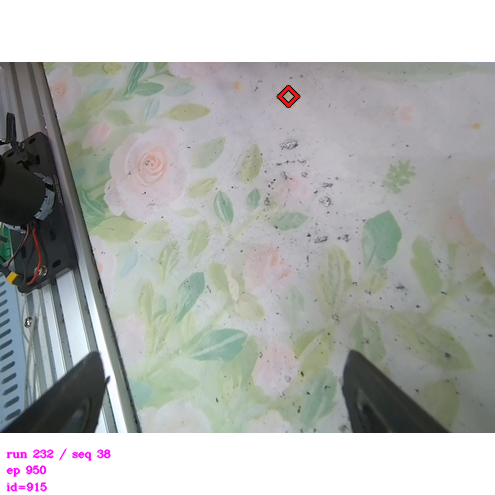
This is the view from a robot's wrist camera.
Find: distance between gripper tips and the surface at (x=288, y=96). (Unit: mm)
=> 279 millimetres
